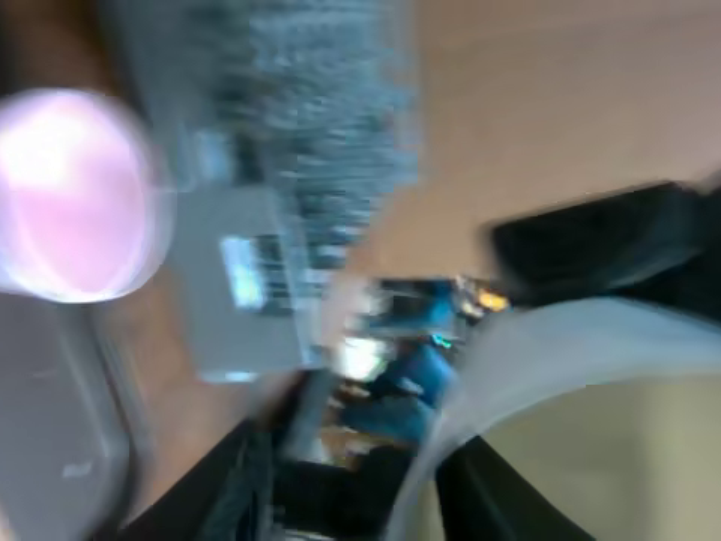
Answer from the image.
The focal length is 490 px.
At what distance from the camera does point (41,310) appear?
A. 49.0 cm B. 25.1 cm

B

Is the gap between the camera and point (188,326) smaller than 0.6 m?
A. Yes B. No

A

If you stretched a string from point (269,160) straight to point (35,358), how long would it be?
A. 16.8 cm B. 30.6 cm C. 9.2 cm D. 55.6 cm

A

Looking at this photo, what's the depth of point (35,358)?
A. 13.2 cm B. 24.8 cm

B

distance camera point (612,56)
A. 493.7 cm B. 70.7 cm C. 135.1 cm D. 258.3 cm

B

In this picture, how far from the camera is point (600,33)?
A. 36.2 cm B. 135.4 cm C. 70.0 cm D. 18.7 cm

C

